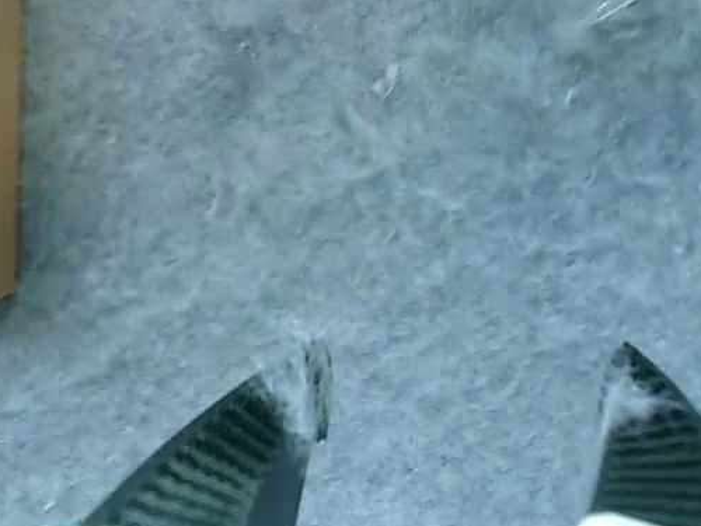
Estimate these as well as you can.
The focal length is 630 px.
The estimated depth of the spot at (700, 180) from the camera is 231 mm.
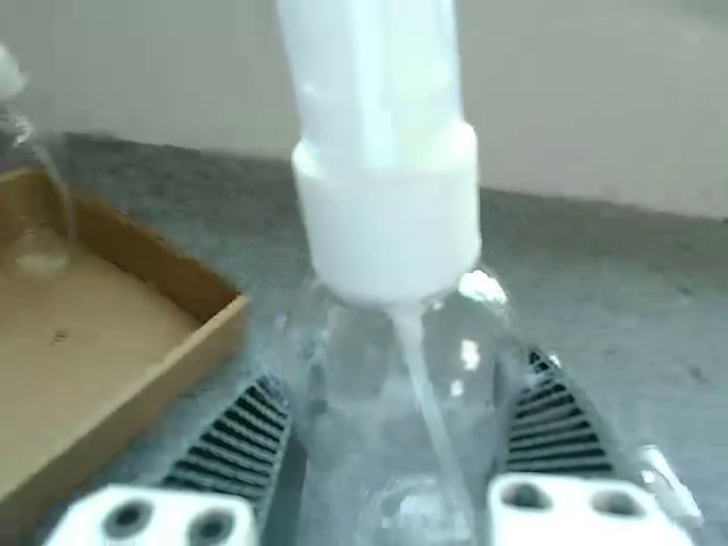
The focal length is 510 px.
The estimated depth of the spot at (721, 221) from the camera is 608 mm.
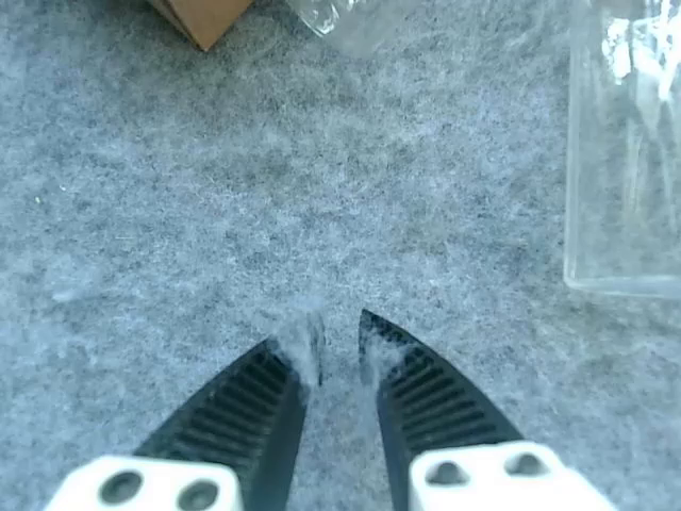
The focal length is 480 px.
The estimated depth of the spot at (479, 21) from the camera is 134 mm.
